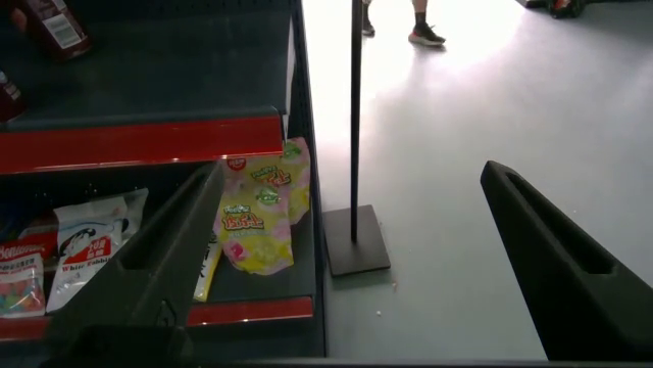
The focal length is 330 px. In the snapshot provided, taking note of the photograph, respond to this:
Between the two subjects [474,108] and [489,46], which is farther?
[489,46]

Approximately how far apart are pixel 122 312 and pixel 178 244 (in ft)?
0.074

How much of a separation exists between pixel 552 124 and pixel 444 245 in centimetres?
101.8

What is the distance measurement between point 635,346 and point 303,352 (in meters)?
0.972

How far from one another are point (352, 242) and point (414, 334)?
37.8cm

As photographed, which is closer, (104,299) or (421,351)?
(104,299)

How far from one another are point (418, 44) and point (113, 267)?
8.192ft

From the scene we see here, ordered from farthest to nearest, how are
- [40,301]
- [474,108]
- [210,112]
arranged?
1. [474,108]
2. [40,301]
3. [210,112]

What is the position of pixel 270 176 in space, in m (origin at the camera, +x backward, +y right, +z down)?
(-0.582, -0.094, -0.017)

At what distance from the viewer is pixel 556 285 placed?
8.5 centimetres

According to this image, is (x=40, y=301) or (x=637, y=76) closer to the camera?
(x=40, y=301)

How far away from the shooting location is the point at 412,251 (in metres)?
1.332

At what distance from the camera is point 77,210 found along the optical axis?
71.9 centimetres

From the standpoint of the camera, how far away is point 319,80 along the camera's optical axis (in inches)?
81.24

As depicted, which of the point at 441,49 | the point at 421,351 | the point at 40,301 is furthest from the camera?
the point at 441,49

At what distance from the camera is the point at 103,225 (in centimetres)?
69.9

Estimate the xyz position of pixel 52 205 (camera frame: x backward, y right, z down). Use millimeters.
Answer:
(-792, -645, 46)

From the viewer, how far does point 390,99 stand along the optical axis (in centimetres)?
192.6

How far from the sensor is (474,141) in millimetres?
1706

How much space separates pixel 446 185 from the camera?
5.030 ft

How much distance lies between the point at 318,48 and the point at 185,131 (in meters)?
2.146

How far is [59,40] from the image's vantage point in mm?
416

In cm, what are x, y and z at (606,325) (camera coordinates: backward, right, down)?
(-6.8, 5.7, 2.8)
